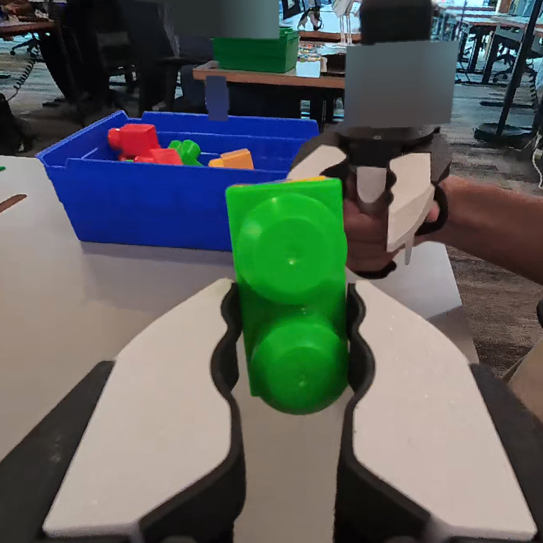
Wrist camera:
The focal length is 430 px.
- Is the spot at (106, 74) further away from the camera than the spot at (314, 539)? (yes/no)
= yes
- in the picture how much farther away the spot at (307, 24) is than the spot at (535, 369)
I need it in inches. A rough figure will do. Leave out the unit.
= 97
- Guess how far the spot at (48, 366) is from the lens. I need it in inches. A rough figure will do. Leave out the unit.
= 14
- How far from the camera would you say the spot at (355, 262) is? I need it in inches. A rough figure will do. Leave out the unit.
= 14
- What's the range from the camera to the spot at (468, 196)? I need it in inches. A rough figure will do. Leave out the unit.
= 15
